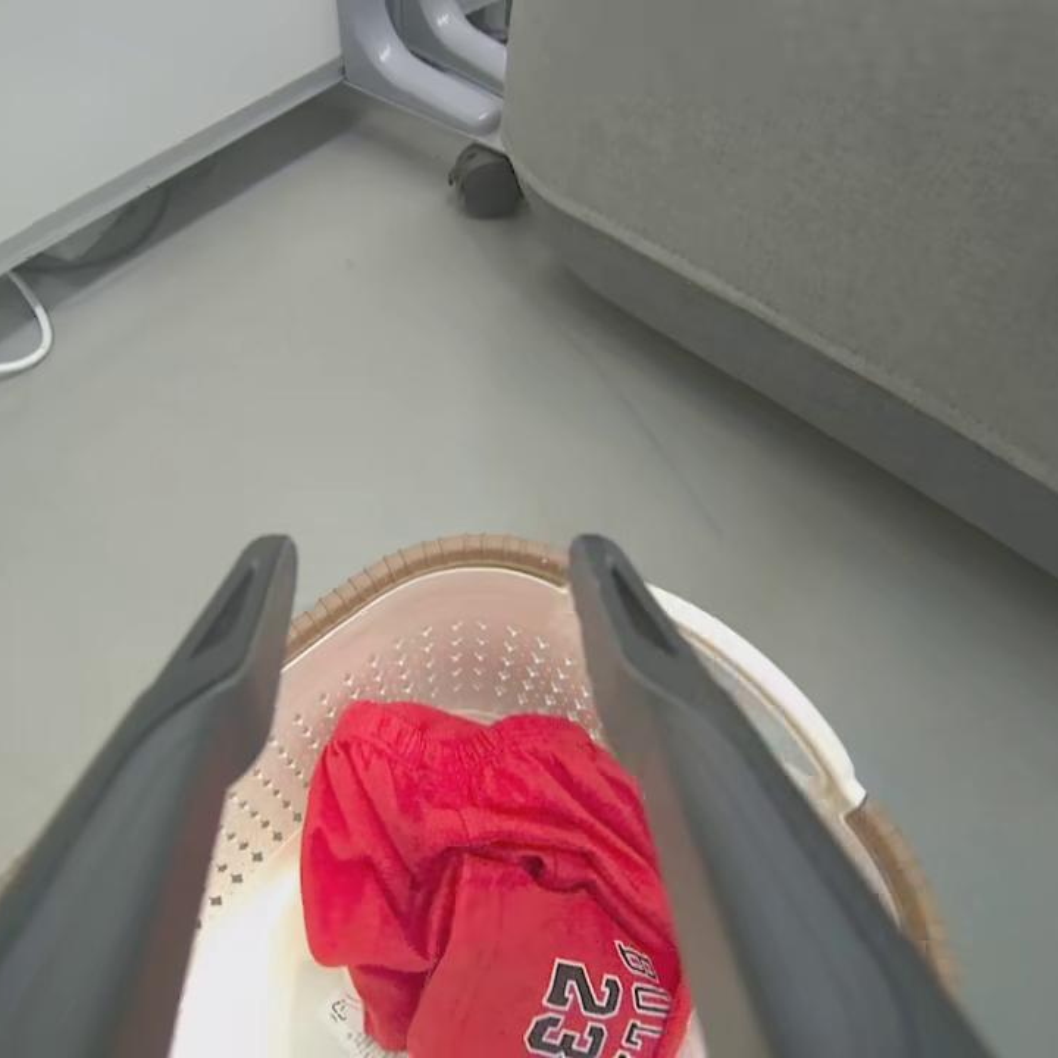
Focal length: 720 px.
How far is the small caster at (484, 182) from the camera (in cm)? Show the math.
True size ~ 6.0 cm
Edges: (467, 148), (501, 216)
Size in pixels = sqrt((501 - 467)**2 + (216 - 148)**2) = 76 px
Distance from the camera = focal length * true size / size in pixels = 720 * 6.0 / 76 = 56.8 cm
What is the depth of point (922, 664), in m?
0.394
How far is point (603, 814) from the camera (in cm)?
27.9
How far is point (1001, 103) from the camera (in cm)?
24.9
